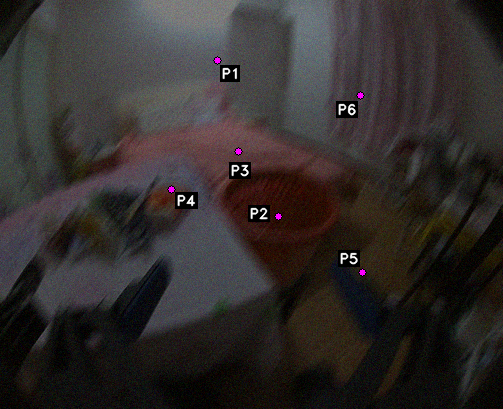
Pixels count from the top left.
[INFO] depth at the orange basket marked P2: 2 ft
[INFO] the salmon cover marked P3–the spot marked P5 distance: 4 ft
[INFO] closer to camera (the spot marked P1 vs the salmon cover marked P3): the salmon cover marked P3
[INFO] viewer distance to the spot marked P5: 3 ft
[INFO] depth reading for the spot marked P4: 1 ft
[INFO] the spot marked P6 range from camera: 6 ft
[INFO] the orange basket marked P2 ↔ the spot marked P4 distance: 1 ft
